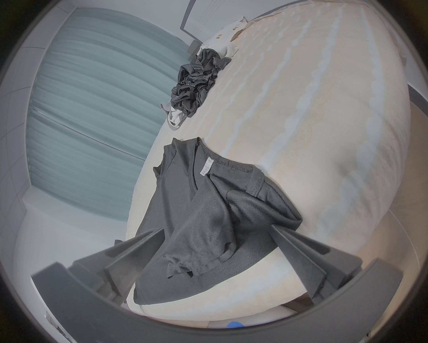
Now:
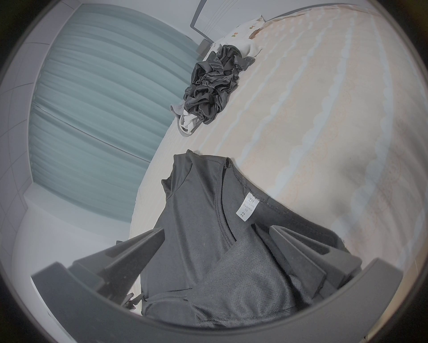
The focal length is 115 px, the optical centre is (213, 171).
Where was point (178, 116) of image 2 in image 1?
[167, 112]
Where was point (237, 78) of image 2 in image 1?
[216, 76]
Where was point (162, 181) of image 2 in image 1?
[154, 168]
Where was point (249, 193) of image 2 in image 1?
[208, 157]
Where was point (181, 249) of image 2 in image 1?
[164, 216]
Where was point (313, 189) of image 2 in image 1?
[247, 144]
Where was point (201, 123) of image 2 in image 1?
[186, 117]
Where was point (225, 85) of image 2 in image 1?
[204, 83]
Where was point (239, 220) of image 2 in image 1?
[201, 177]
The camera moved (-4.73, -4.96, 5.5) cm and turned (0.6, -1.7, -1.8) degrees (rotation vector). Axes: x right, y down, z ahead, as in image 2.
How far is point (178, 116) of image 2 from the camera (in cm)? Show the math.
Same point in image 1: (167, 112)
Lens distortion: too large to triangulate
Depth by eye: about 41.5 cm
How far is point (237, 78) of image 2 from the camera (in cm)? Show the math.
Same point in image 1: (216, 76)
Lens distortion: too large to triangulate
Depth by eye: about 30.8 cm
